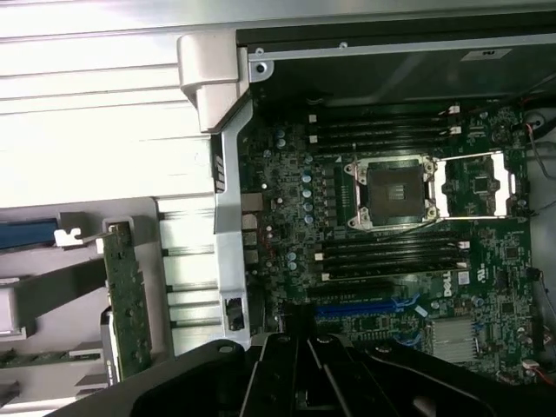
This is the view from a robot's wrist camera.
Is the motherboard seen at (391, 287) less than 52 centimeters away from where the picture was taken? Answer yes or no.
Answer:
Yes
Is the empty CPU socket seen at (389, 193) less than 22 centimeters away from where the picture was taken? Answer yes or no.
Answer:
No
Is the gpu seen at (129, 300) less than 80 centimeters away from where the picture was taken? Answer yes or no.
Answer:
Yes
